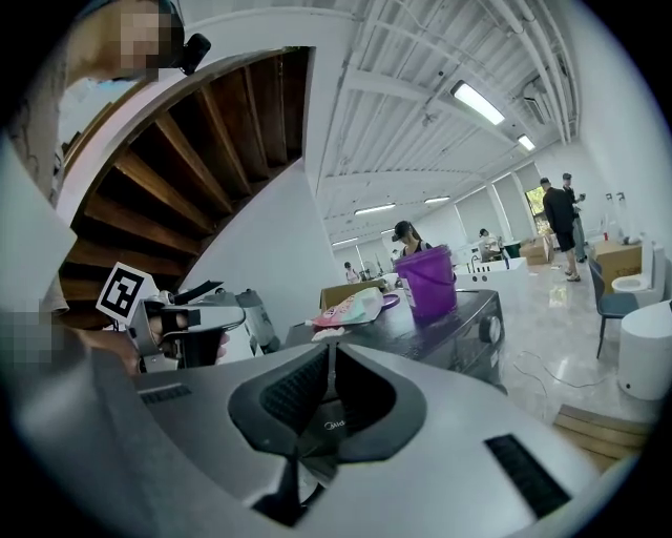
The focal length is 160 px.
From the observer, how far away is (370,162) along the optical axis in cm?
233.1

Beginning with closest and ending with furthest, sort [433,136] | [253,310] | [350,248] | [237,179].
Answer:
[253,310] → [237,179] → [433,136] → [350,248]

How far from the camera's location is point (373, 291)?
0.569 metres

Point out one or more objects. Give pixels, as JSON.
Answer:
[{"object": "round silver dial", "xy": [488, 328]}]

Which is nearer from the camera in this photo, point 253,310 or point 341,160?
point 253,310

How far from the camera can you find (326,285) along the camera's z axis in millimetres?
1742

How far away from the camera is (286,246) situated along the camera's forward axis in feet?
5.375

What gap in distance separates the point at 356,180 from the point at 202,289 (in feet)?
9.241

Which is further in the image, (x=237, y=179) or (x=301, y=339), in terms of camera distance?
(x=237, y=179)

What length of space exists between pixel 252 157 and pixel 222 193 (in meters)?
0.434

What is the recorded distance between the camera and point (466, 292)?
16.04 inches

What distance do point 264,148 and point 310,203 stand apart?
772mm

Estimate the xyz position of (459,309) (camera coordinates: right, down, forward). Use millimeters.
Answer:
(306, 102, 331)

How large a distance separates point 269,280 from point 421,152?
3.180 metres

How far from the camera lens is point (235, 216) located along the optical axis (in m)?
1.471

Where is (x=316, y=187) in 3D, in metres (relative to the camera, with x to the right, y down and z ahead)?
(-0.300, -1.248, 2.289)

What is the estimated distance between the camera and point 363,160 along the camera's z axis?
7.327ft

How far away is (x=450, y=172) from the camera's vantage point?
315.0 centimetres
